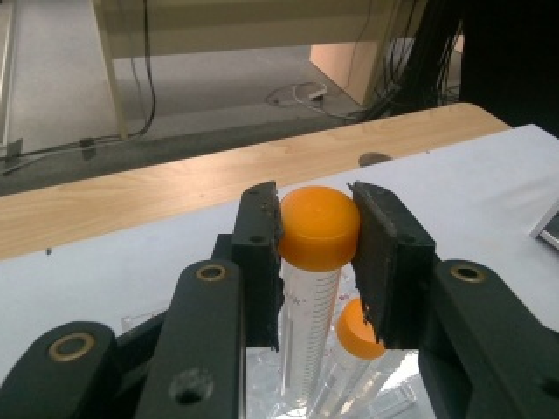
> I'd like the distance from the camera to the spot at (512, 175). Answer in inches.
roughly 16.9 inches
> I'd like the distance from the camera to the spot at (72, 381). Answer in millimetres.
roughly 51 millimetres
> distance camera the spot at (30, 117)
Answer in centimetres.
roughly 158.1 centimetres
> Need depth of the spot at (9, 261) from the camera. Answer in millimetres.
roughly 281 millimetres
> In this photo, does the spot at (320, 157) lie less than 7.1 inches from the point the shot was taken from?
no
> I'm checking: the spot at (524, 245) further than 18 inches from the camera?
no
